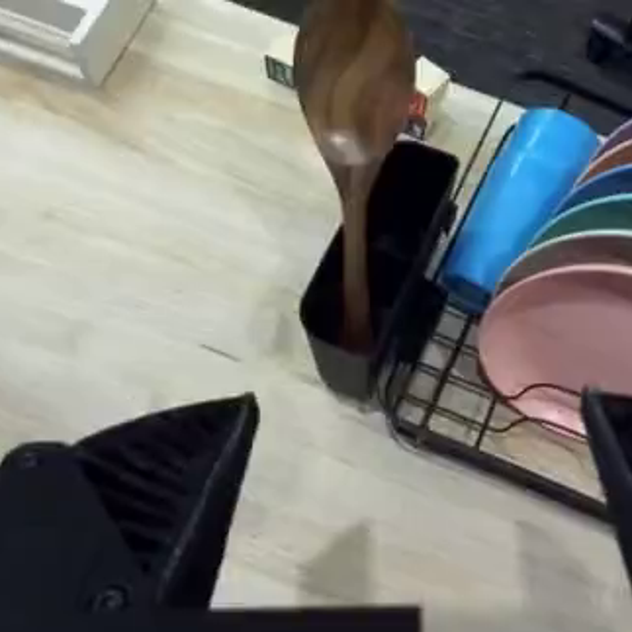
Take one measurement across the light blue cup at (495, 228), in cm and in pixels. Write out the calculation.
Physical span ≈ 16.3 cm
Opposite edges: (450, 297), (572, 115)
Apparent span = √((572 − 450)² + (297 − 115)²) = 219 px
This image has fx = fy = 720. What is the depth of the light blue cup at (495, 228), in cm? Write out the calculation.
Depth = focal length × physical span ÷ apparent span = 720 × 16.3 ÷ 219 = 53.6 cm
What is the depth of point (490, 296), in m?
0.510
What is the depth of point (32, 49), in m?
0.593
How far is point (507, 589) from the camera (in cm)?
49.7
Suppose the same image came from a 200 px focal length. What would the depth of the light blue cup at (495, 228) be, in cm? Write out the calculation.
Depth = focal length × physical span ÷ apparent span = 200 × 16.3 ÷ 219 = 14.9 cm
